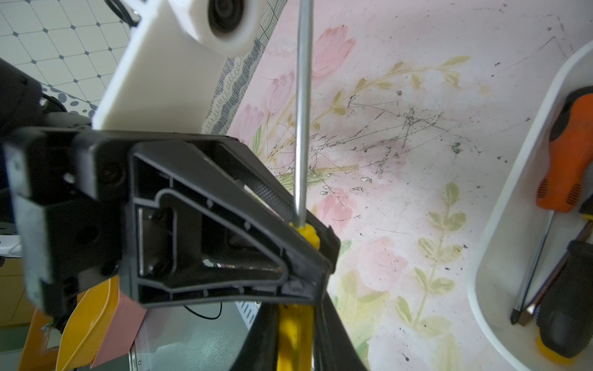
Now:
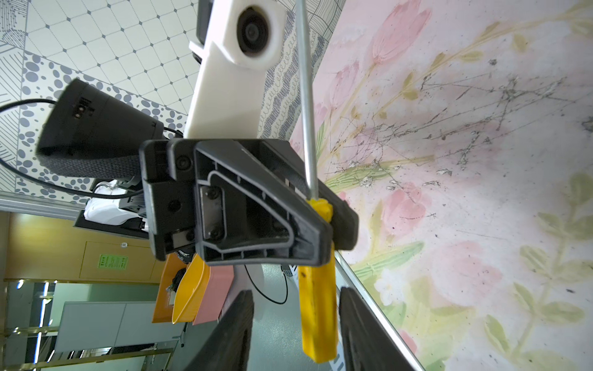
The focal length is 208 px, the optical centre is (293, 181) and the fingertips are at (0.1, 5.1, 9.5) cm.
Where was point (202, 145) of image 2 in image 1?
[145, 150]
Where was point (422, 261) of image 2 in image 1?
[350, 257]
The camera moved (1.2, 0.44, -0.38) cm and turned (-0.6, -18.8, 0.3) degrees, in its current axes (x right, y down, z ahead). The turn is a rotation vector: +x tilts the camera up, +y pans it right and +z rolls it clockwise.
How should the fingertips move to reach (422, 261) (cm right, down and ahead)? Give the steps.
Same point in image 1: (350, 257)
Lens distortion: small
Corrected for the turn = (350, 257) rotated by (0.6, 18.8, -0.3) degrees = (434, 266)
Parallax in x = 434 − 422 = 12 px
Pixels from centre = 434 − 293 = 141 px
Depth = (focal length × move right − pixels from centre × move ahead) / parallax = (208 × 1.2 − 141 × (-0.38)) / 12 = (249.6 − (-53.58)) / 12 = 303.18 / 12 = 25.3 cm
Right of the camera ≈ 15.8 cm
Down from the camera ≈ 9.1 cm
From the fingertips = (right, down, depth) − fingertips = (15.8, 9.1, 25.3) − (0.1, 5.1, 9.5) = (15.7, 4.0, 15.8) cm
Would the fingertips close on that exact spot? no
